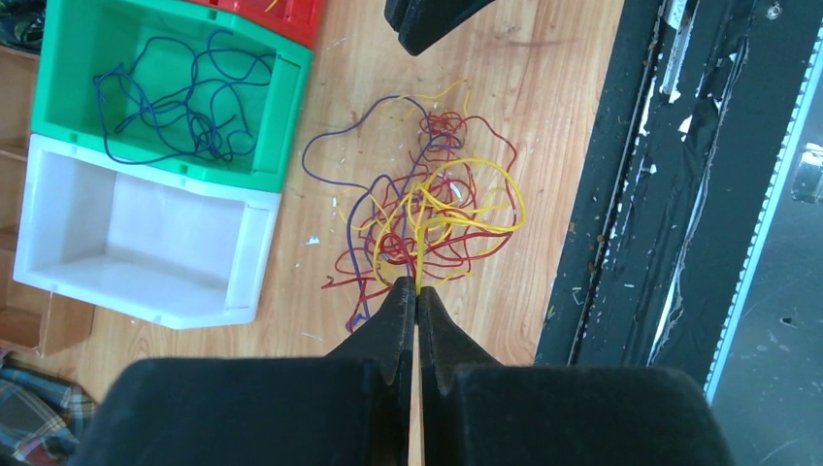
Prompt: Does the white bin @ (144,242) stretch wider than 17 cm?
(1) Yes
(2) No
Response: 2

